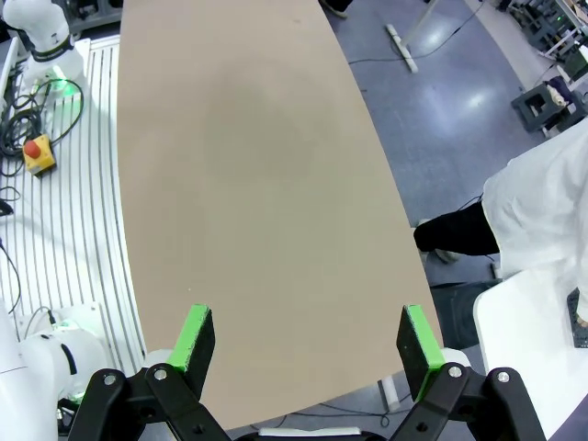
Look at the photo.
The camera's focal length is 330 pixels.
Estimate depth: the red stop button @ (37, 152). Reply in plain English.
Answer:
61.9 cm.
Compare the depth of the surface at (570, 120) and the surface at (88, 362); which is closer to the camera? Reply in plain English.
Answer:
The surface at (88, 362) is nearer the lens.
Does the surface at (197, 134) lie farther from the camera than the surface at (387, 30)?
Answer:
no
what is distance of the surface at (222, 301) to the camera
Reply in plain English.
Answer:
Approximately 59.2 cm.
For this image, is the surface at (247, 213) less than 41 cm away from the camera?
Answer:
no
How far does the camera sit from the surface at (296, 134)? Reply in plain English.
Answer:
Roughly 72.4 cm.
